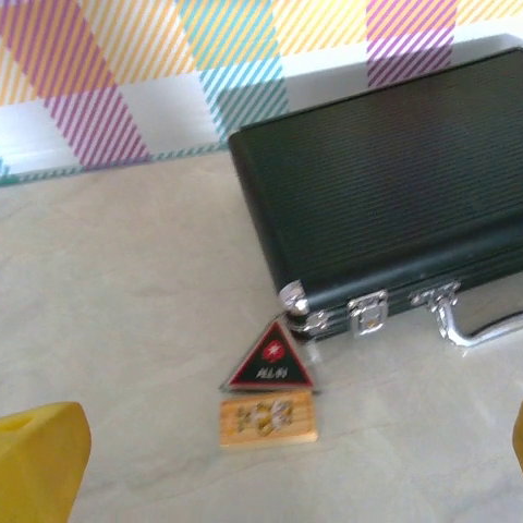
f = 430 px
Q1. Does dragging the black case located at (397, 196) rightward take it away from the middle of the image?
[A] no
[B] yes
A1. [B]

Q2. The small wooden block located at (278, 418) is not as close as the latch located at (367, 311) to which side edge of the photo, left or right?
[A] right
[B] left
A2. [A]

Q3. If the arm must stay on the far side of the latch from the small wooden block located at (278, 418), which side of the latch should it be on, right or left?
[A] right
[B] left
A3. [A]

